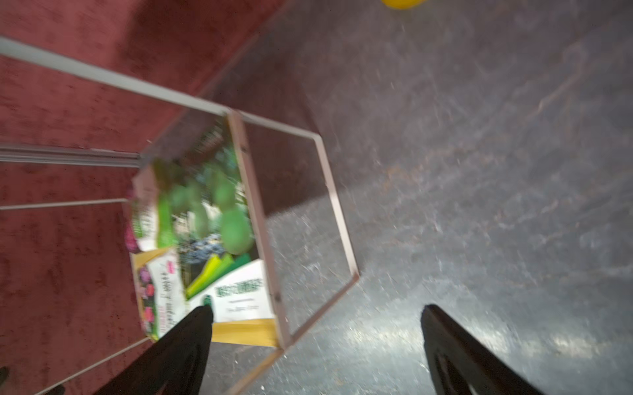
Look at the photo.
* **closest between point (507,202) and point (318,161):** Point (507,202).
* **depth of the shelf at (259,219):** 0.20 m.
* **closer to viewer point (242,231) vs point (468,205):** Point (242,231).
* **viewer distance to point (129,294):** 0.67 m.
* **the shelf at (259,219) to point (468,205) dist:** 0.22 m.
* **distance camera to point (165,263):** 0.29 m.
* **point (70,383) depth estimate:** 0.54 m.
